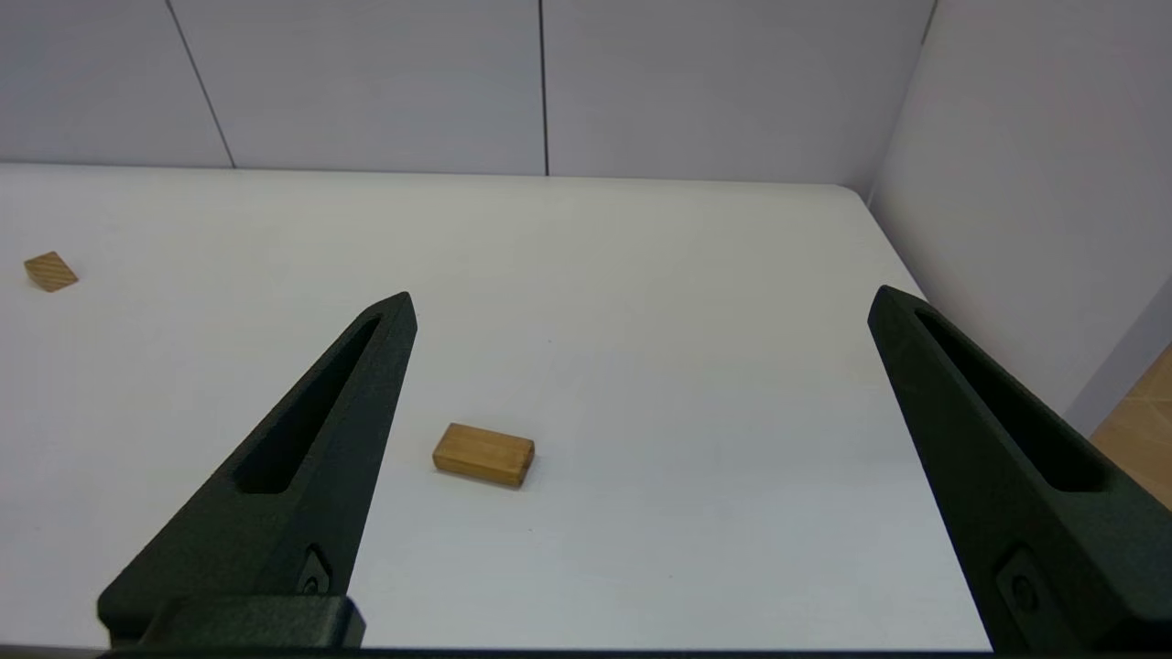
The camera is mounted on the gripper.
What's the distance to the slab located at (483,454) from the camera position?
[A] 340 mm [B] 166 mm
A
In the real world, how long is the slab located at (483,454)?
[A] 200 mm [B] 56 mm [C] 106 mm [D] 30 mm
B
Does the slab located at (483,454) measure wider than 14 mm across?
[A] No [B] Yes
B
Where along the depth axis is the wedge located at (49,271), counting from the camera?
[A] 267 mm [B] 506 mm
B
